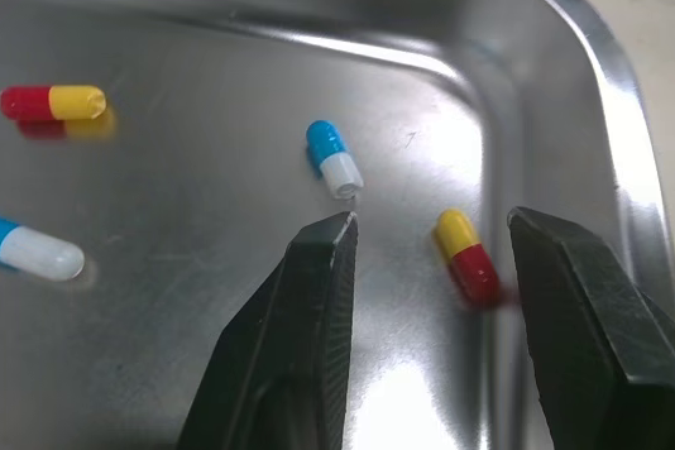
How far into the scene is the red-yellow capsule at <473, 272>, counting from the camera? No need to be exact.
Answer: 11 cm
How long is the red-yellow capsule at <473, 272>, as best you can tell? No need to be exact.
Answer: 2 cm
